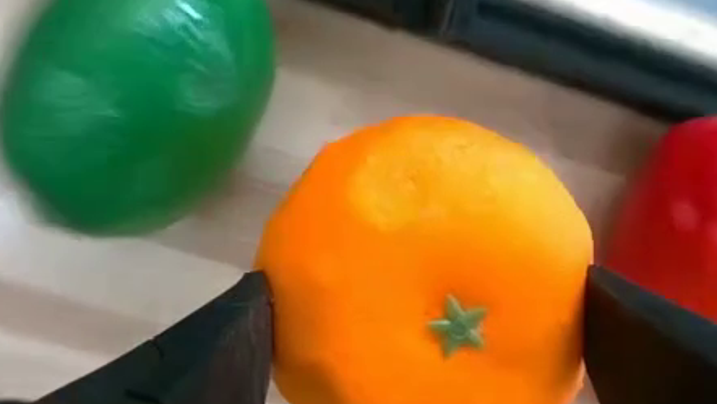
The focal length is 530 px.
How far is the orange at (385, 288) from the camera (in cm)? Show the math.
True span ≈ 5.9 cm
Edge pixels: (268, 280), (582, 304)
Apparent span = √((582 - 268)² + (304 - 280)²) = 315 px
Depth = focal length × true span / apparent span = 530 × 5.9 / 315 = 9.9 cm
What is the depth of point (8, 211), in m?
0.19
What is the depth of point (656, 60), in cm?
20.0
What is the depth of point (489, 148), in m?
0.10
